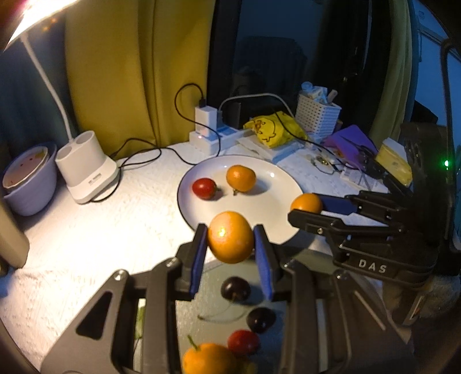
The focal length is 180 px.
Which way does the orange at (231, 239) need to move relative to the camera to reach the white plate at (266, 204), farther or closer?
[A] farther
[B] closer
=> A
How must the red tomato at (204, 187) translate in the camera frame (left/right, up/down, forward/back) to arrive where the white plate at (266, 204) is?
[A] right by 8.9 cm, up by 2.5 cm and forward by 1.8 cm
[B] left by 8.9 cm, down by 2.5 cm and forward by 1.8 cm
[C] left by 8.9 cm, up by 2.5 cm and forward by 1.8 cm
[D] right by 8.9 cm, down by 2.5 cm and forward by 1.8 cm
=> D
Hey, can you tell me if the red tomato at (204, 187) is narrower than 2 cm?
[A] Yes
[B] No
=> B
